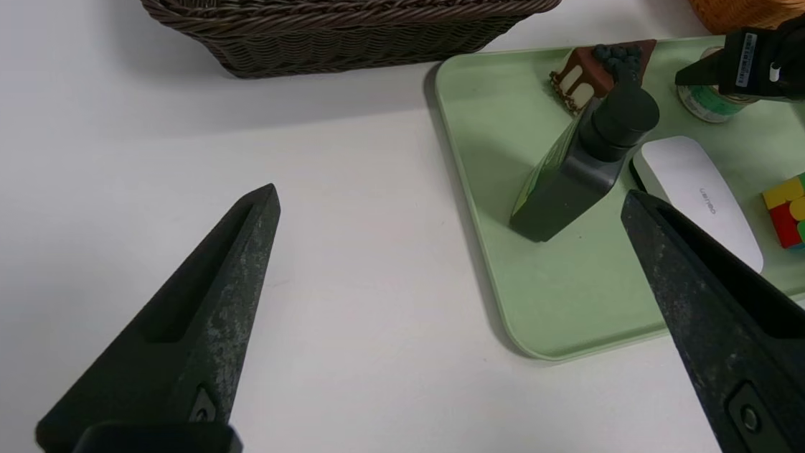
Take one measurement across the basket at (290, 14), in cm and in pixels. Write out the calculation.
Actual size ≈ 25.4 cm
Edges: (151, 16), (526, 16)
Apparent size = 526 - 151 = 375 px
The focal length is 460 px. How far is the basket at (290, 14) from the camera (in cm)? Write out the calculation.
Distance = focal length · actual size / apparent size = 460 · 25.4 / 375 = 31.2 cm
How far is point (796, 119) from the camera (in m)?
0.465
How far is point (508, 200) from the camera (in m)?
0.375
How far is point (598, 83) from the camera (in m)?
0.384
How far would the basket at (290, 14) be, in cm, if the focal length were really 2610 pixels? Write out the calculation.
Distance = focal length · actual size / apparent size = 2610 · 25.4 / 375 = 176.8 cm
